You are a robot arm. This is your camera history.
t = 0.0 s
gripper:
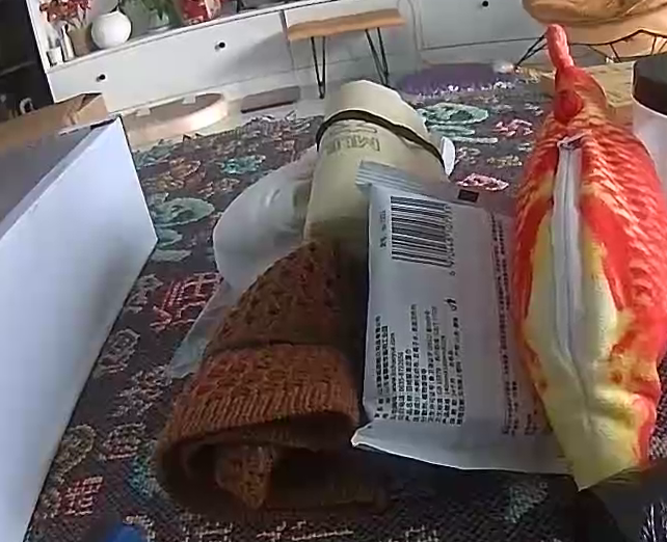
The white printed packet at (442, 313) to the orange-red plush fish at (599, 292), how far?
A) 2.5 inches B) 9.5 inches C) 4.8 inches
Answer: A
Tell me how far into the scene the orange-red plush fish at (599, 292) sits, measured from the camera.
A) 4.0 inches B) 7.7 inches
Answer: B
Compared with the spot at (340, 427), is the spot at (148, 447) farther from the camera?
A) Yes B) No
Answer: A
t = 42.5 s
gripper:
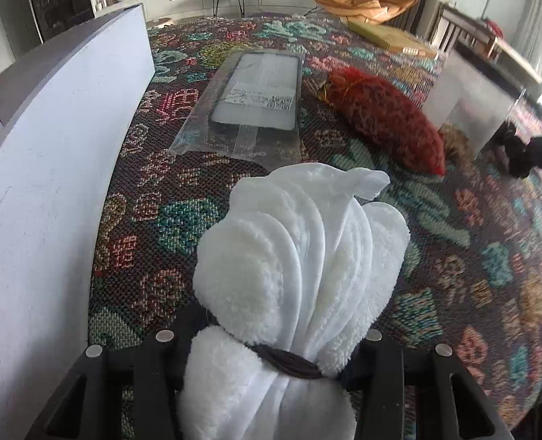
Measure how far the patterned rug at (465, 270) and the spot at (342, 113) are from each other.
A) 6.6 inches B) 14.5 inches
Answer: A
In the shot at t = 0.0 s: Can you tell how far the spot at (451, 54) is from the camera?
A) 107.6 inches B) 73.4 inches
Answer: A
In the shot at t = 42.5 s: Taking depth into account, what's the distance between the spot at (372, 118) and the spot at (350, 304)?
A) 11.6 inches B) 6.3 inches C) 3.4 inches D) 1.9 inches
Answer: B
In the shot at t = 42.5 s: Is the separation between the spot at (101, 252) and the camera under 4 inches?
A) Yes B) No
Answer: B
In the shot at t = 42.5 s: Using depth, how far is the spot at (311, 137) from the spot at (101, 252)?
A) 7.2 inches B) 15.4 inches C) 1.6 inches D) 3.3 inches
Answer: A
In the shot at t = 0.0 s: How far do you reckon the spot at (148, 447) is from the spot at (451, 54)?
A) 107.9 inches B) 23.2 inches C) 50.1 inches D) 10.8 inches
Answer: A
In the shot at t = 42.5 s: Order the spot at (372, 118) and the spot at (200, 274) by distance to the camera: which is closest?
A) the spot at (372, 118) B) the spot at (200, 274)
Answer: B
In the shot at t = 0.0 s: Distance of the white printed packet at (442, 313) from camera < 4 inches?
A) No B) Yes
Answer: A
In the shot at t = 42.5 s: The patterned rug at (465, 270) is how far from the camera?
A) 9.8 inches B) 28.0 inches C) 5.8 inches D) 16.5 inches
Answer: C
